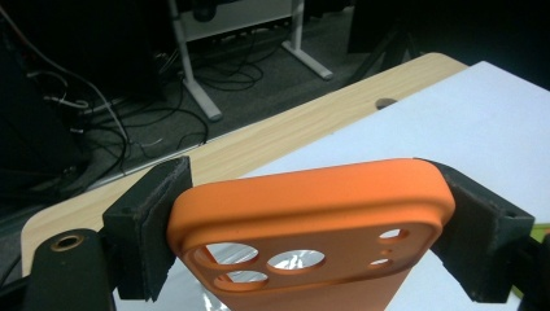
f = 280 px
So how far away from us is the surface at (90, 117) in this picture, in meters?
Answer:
It's roughly 1.367 meters from the lens.
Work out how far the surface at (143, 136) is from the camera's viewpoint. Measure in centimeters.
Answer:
The camera is 135.4 centimeters from the surface at (143, 136).
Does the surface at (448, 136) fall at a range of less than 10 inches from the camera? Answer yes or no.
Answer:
no
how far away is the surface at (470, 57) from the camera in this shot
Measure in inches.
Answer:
Depth: 48.7 inches.
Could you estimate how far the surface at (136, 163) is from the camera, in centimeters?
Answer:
Approximately 124.1 centimeters.
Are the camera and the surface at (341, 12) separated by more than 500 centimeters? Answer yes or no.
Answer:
no
